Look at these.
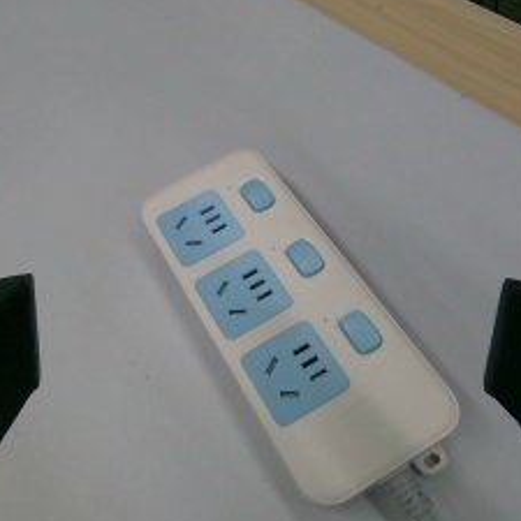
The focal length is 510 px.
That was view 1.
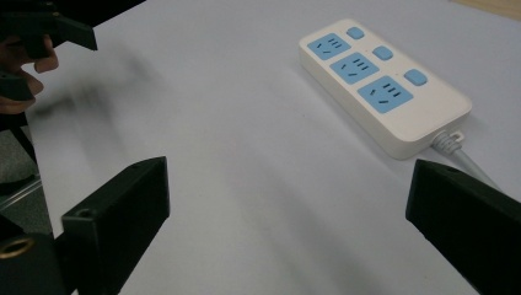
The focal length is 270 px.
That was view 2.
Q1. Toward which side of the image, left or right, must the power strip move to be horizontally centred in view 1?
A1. left

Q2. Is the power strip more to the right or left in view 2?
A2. right

